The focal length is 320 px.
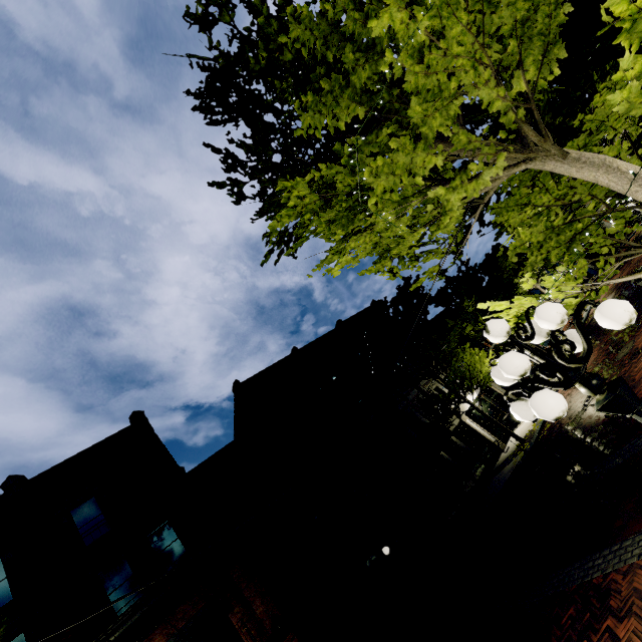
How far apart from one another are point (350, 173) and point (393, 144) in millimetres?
768

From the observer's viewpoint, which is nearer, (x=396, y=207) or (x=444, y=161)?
(x=444, y=161)

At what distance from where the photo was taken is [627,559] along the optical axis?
5730mm

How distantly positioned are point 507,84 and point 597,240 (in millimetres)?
2534

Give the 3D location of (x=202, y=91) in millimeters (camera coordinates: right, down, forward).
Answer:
(-2203, -4248, 5949)

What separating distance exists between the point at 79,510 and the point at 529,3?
1998 cm

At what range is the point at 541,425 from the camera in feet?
53.5

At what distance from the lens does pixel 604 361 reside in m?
14.6

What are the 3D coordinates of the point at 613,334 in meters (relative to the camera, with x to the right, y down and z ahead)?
(14.79, 0.68, 16.23)

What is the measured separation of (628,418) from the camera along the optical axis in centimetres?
910

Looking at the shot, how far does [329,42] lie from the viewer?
12.6ft

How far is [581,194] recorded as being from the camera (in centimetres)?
427

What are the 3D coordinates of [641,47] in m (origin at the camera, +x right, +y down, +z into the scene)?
(11.67, -9.95, 11.69)

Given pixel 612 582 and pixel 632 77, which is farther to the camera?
pixel 612 582

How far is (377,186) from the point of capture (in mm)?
3633

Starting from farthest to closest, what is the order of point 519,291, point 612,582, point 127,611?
point 519,291, point 127,611, point 612,582

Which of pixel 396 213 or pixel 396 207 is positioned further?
pixel 396 213

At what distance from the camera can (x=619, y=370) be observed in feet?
40.0

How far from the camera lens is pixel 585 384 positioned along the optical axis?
2762mm

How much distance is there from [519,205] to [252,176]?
499 cm

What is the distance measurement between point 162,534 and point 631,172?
1784 cm

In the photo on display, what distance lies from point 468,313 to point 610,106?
22.1 m

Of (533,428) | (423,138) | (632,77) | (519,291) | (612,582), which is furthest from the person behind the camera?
(519,291)
